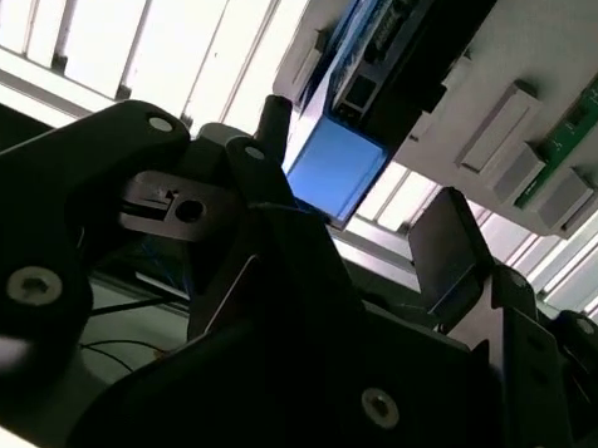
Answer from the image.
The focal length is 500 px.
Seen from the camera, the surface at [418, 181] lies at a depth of 31cm.
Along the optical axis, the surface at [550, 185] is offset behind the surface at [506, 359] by 21cm.
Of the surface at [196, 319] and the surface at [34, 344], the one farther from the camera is the surface at [196, 319].
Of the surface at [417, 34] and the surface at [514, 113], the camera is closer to the surface at [417, 34].
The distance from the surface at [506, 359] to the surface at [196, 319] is 6cm.
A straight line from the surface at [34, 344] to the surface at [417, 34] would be 11cm long.
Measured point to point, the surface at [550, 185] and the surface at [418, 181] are 8cm apart.
